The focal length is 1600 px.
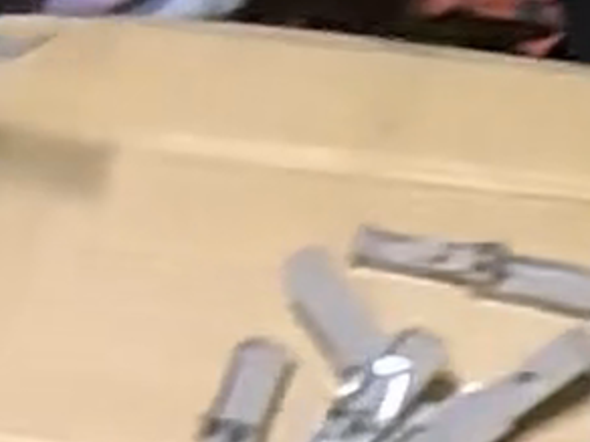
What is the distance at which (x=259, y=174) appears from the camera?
0.67 meters

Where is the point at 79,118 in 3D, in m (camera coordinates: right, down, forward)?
(-0.092, -0.044, 0.679)

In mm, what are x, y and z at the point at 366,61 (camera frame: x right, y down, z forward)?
(32, -72, 724)

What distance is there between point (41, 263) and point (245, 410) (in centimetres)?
10.4

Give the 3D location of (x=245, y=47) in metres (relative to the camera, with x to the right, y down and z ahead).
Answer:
(-0.022, -0.078, 0.720)

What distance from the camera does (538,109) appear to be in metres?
0.71

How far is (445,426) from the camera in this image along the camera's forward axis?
22.23 inches

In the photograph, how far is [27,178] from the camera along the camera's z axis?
2.147ft

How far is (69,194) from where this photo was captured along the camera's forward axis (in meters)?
0.65

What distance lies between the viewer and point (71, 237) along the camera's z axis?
24.96 inches

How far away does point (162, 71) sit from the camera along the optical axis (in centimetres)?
70.1

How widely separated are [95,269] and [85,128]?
8.0 cm

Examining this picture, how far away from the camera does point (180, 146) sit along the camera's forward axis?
674 mm

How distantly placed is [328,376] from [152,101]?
6.37 inches

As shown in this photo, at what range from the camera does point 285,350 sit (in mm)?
603

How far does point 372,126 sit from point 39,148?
5.66 inches
